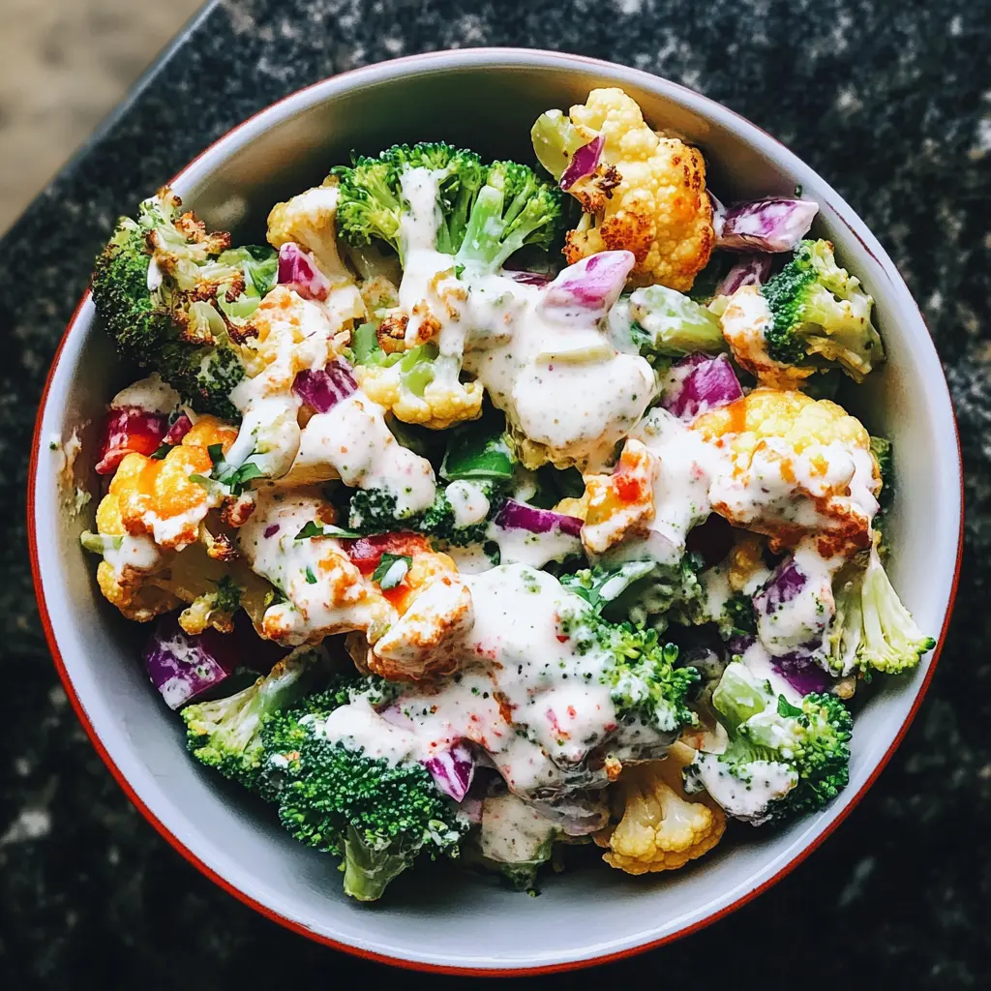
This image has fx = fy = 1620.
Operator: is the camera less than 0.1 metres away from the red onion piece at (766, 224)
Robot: no
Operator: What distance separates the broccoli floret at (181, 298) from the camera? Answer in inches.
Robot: Maybe 12.1 inches.
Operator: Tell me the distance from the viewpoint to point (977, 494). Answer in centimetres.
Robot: I'd say 38.2 centimetres.
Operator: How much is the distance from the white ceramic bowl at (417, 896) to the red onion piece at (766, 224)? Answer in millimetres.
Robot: 154 millimetres
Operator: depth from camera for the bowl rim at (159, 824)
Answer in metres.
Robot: Somewhere near 0.317 metres.
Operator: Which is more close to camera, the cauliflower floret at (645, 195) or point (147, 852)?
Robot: Pretty sure it's the cauliflower floret at (645, 195).
